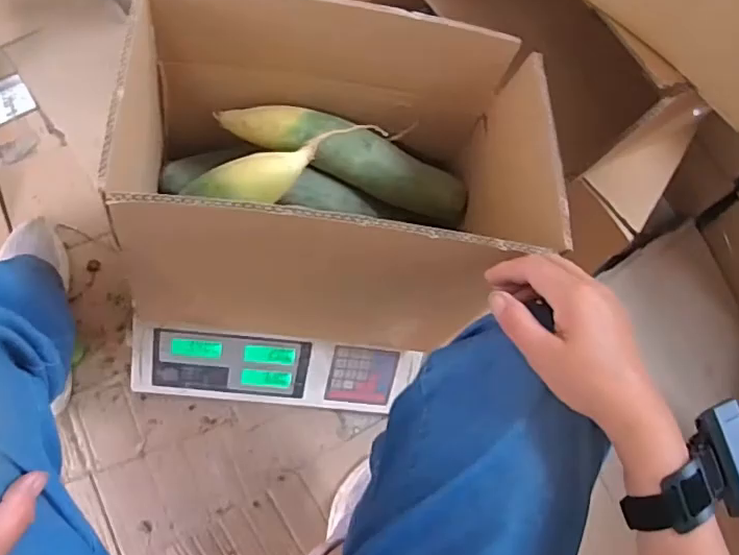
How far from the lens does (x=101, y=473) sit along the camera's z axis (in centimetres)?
66.9

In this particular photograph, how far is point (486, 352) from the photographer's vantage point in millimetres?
418

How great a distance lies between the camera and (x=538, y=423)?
15.05 inches

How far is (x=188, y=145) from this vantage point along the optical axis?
2.216 ft

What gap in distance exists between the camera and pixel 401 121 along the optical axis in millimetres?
641

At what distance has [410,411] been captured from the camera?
44.6 centimetres

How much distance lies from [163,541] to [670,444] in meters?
0.558

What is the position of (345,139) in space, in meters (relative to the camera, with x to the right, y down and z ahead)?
(-0.020, -0.133, 0.614)

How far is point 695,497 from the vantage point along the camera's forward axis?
32.4 cm

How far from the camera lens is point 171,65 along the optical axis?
1.846 feet

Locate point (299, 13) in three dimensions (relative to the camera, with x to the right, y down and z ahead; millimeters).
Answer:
(-47, -219, 501)

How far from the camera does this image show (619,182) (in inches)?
30.04

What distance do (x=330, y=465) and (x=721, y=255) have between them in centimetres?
79.8

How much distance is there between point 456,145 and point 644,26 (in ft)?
0.801

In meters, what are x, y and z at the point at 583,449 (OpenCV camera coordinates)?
(0.144, 0.104, 0.393)
